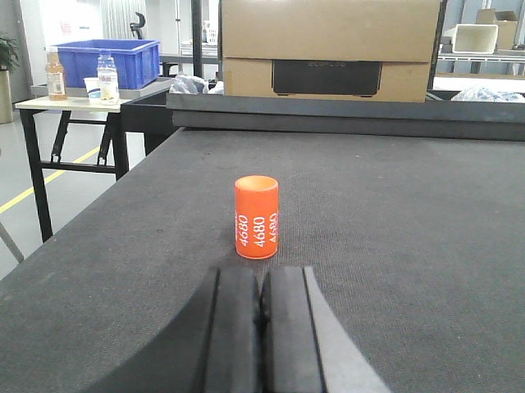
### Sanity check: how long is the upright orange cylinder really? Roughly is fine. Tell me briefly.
close to 0.1 metres

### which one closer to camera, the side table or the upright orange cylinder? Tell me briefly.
I'd say the upright orange cylinder.

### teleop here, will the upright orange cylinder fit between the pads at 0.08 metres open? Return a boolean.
true

